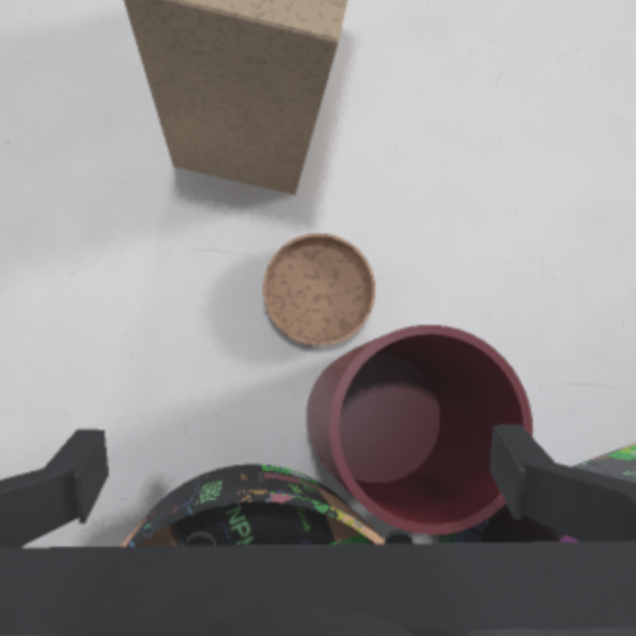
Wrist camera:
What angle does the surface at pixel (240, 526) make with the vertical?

90°

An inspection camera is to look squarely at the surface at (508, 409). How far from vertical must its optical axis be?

90°

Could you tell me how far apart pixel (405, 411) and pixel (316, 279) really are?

0.07 m

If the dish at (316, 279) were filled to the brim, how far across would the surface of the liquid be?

0.05 m

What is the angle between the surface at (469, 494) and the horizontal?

90°

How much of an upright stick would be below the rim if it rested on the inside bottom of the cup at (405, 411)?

0.09 m

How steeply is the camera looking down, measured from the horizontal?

81°

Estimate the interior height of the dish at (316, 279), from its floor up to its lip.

0.01 m

